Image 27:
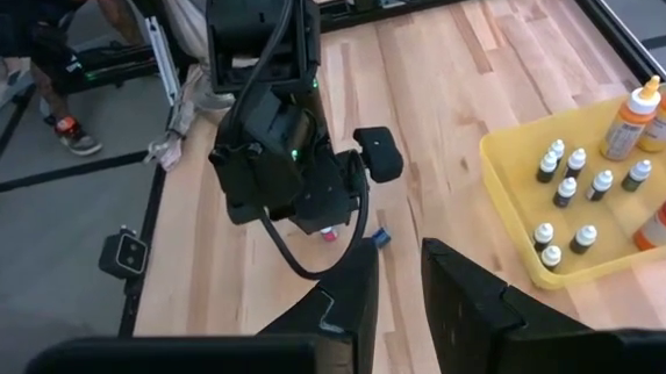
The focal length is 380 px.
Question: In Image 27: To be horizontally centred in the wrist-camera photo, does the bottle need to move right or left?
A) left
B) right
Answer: A)

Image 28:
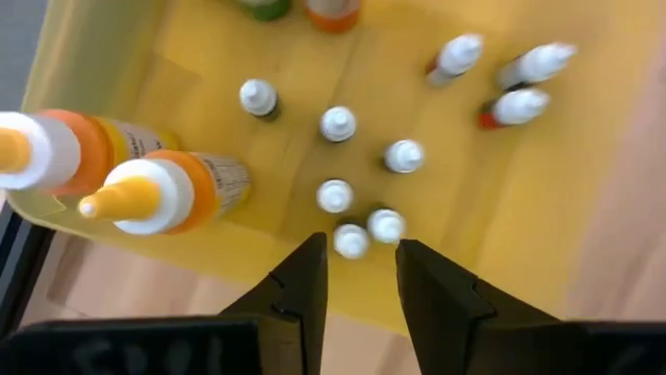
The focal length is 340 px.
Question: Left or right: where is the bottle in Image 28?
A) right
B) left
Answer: B)

